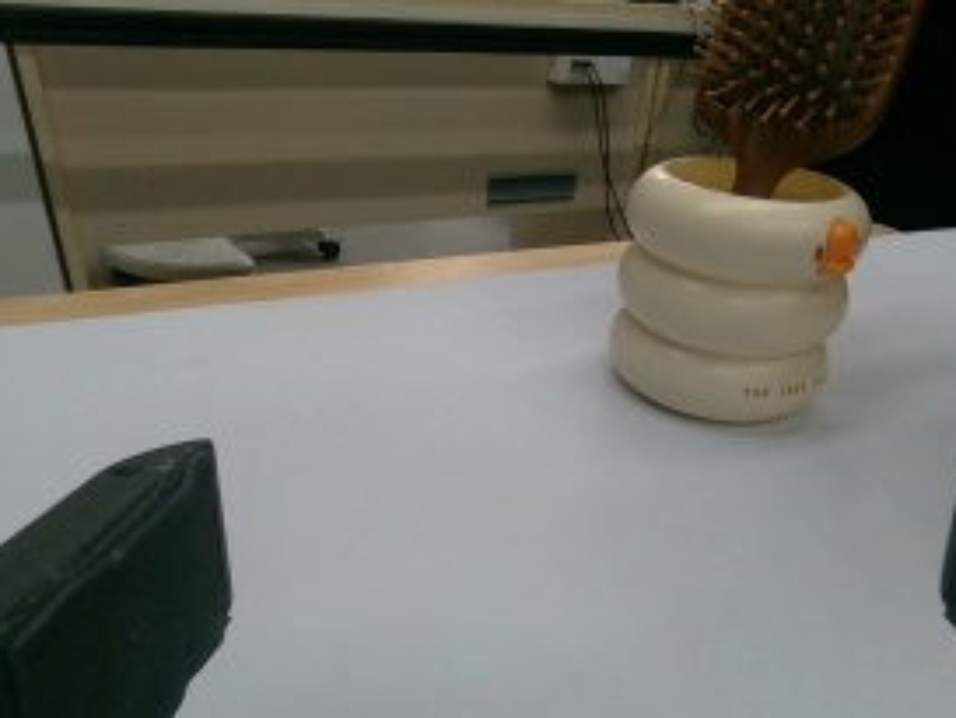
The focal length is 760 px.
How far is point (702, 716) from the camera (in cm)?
20.1
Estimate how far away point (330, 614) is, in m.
0.223
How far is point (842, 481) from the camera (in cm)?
30.3
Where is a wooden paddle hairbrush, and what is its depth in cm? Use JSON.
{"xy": [800, 57], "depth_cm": 30.1}
